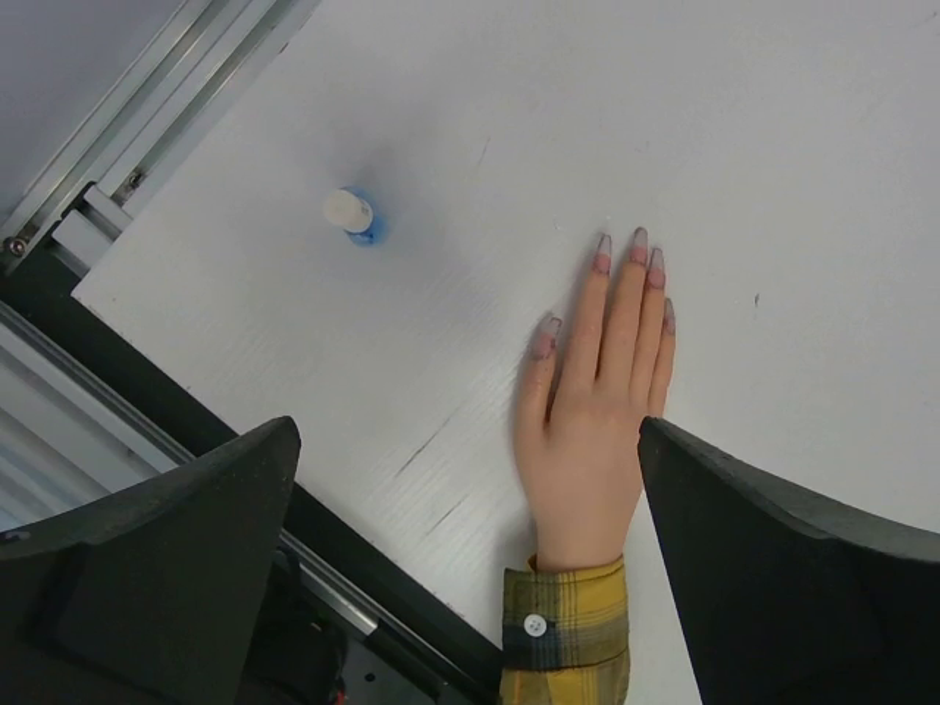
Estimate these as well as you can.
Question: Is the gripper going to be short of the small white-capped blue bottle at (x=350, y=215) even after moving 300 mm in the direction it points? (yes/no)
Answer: no

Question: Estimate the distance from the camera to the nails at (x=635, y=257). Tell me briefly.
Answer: It's 325 mm away.

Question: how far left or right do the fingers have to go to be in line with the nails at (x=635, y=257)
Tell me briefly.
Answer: For the nails at (x=635, y=257): 93 mm right.

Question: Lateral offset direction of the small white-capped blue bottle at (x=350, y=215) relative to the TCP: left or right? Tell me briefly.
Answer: The small white-capped blue bottle at (x=350, y=215)? left.

